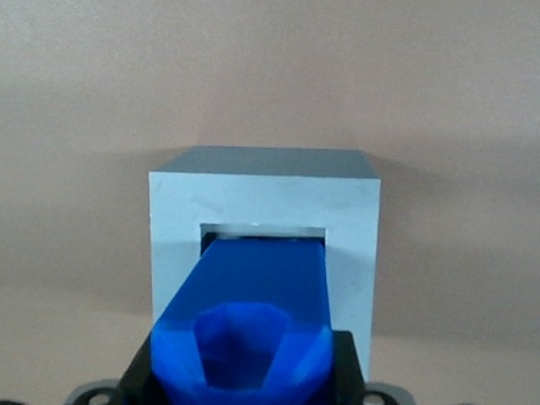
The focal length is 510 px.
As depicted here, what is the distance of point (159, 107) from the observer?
27.1cm

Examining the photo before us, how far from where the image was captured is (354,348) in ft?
0.442

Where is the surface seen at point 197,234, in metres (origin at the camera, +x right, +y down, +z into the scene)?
(-0.028, 0.012, 0.203)

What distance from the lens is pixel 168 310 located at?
0.141m

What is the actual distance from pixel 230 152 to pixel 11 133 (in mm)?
124

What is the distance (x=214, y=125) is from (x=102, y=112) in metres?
0.061

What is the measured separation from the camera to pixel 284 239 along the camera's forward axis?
0.668 feet

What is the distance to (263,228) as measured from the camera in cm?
20.3

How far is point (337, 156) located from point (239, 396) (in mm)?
153

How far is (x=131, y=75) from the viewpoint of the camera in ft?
0.878

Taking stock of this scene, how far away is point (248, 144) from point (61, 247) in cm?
12.2

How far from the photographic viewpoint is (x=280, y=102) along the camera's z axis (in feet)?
0.872

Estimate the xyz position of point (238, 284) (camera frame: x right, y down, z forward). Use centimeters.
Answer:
(-0.9, 2.4, 15.5)

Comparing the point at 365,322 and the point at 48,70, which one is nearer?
the point at 365,322

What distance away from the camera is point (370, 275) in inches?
8.05

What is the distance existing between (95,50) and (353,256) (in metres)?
0.173

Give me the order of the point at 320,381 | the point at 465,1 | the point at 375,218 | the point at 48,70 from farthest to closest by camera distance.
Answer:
1. the point at 48,70
2. the point at 465,1
3. the point at 375,218
4. the point at 320,381

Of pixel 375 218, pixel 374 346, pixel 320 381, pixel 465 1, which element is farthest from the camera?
pixel 374 346

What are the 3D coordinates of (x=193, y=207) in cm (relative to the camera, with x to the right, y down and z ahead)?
(-3.0, 0.2, 20.1)

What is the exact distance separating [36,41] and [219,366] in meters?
0.213

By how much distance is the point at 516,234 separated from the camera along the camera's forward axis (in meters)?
0.275

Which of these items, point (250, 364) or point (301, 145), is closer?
point (250, 364)

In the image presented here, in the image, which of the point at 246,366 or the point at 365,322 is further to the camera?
the point at 365,322
